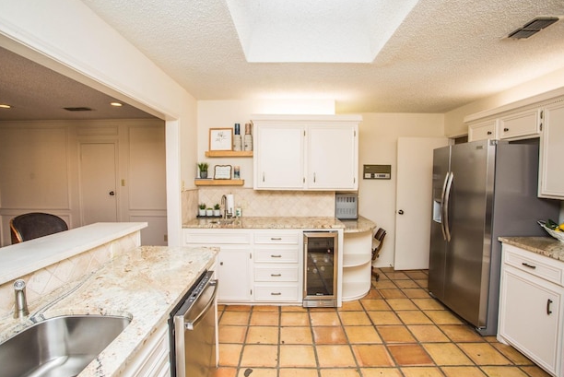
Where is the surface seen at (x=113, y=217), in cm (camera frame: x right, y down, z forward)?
(-287, 49, 422)

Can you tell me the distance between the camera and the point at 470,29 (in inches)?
65.7

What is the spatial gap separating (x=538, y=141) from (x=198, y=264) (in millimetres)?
3090

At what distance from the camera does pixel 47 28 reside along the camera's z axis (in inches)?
47.9

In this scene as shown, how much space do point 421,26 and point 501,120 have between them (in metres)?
1.63

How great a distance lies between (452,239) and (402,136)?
1.82 metres

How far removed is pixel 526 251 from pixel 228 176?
3003mm

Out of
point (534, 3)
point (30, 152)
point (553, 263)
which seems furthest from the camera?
point (30, 152)

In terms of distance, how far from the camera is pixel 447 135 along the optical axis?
150 inches

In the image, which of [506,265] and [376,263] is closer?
[506,265]

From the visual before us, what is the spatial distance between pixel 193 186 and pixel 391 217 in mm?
2993

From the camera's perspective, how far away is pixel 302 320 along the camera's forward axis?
2510 mm

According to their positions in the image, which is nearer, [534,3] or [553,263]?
[534,3]

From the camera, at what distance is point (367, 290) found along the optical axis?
3052mm

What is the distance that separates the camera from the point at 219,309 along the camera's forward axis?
2754mm

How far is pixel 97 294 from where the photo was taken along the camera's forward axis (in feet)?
3.85

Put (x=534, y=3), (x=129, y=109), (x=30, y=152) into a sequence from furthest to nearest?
(x=30, y=152), (x=129, y=109), (x=534, y=3)

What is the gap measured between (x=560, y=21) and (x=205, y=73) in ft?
8.72

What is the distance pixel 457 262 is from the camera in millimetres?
2496

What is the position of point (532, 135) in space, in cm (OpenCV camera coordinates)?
(220, -47, 219)

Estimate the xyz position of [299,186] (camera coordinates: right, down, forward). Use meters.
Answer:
(0.22, -0.02, 3.04)

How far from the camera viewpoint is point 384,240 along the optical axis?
3.92m

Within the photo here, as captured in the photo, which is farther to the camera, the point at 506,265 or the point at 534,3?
the point at 506,265
